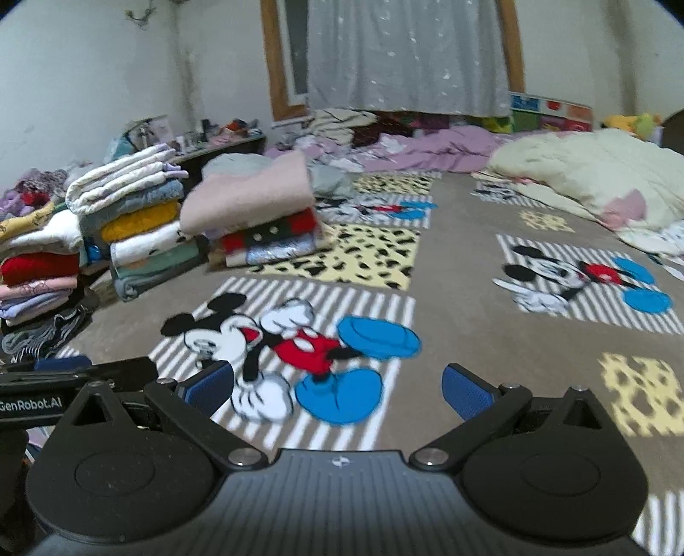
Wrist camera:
whether point <412, 44> is farther from the viewer than point <78, 351>
Options: No | Yes
-> Yes
Distance between point <427, 343> and point <185, 53> please
Options: 2582 millimeters | 1499 millimeters
-> 2582 millimeters
Distance from point <412, 44> to point <155, 165>?
Options: 1514 millimeters | 763 millimeters | 3006 millimeters
-> 1514 millimeters
Which is closest to the camera between point <427, 343> and point <277, 88>?
Options: point <277, 88> | point <427, 343>
-> point <427, 343>
Farther one, point <149, 330> or point <185, 53>?
Options: point <149, 330> | point <185, 53>
-> point <185, 53>
If you measured straight from point <149, 330> to point <78, 351> with a ruler, what would you get?
Options: 152 millimeters | 95 millimeters
-> 152 millimeters
